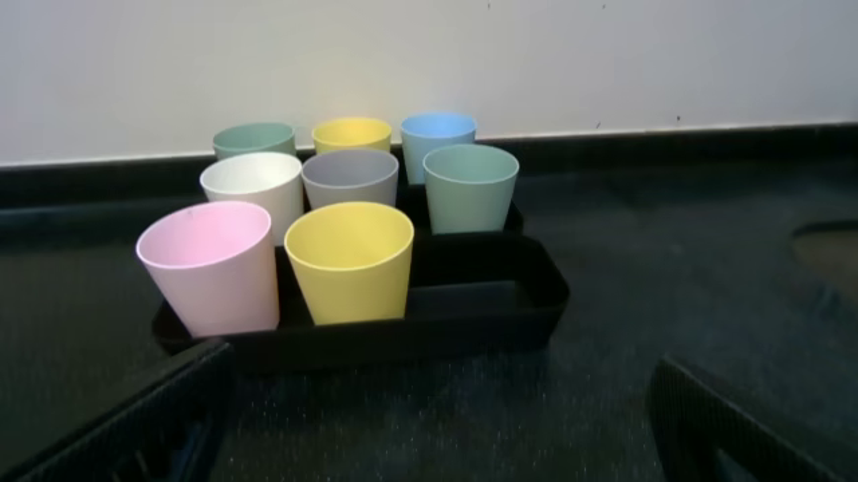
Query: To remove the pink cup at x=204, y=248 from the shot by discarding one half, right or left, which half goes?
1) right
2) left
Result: 2
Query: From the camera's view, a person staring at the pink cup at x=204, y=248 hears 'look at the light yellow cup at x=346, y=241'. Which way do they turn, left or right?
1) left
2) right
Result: 2
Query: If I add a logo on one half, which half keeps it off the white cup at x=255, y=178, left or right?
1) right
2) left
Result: 1
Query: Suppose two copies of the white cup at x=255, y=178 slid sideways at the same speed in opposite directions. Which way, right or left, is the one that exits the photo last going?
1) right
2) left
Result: 1
